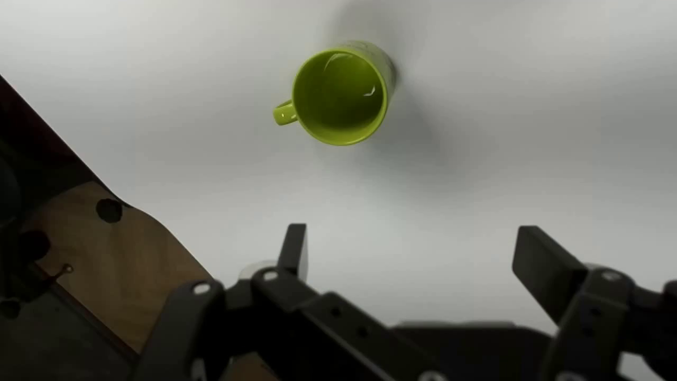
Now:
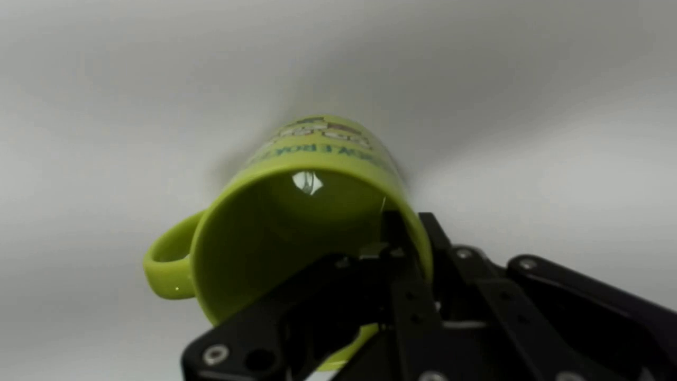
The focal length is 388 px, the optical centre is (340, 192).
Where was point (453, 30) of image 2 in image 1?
[417, 56]
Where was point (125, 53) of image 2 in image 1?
[267, 86]
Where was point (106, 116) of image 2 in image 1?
[260, 115]
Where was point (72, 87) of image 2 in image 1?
[244, 104]
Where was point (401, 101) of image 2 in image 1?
[396, 92]
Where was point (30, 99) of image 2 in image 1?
[226, 111]
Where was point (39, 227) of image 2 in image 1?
[232, 172]
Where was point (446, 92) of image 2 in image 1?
[418, 85]
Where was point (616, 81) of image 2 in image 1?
[505, 69]
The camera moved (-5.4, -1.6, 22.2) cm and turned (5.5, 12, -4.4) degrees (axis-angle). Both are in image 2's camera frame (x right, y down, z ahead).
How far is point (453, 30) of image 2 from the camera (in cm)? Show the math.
Same point in image 1: (417, 56)
Lens distortion: small
Corrected for the turn = (417, 56) rotated by (-5.5, -12, 4.4) degrees = (342, 102)
Shift in x = 342 - 453 = -111 px
Pixels from centre = 342 - 340 = 2 px
Depth = (focal length * move right - pixels from centre * move ahead) / shift = (388 * (-5.4) - 2 * 22.2) / (-111) = (-2095.2 - 44.4) / (-111) = -2139.6 / (-111) = 19.3 cm
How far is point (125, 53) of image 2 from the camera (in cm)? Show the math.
Same point in image 1: (267, 86)
Lens distortion: small
Corrected for the turn = (267, 86) rotated by (-5.5, -12, 4.4) degrees = (188, 111)
Shift in x = 188 - 125 = 63 px
Pixels from centre = 188 - 340 = -152 px
Depth = (focal length * move right - pixels from centre * move ahead) / shift = (388 * (-5.4) - (-152) * 22.2) / 63 = (-2095.2 - (-3374.4)) / 63 = 1279.2 / 63 = 20.3 cm
